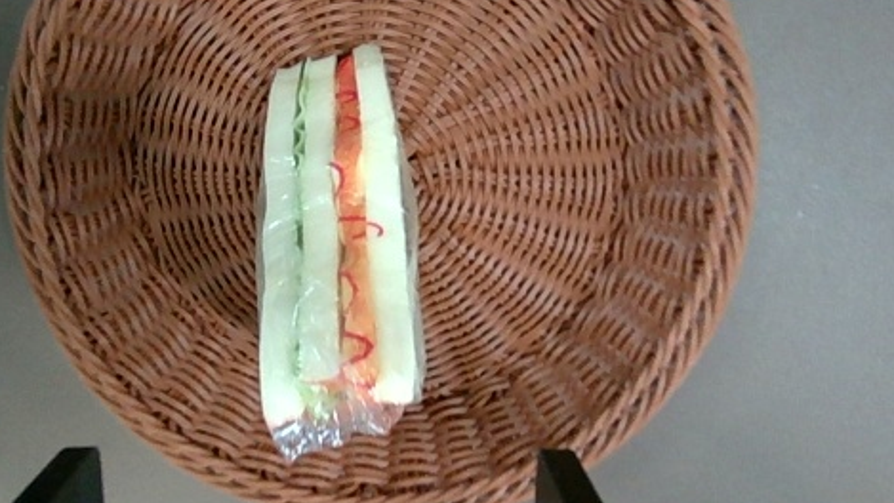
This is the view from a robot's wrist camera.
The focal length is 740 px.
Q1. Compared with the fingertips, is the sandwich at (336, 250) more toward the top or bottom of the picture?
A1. top

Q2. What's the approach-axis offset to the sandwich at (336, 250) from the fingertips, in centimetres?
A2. about 9.3 centimetres

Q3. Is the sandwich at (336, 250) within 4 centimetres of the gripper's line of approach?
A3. yep

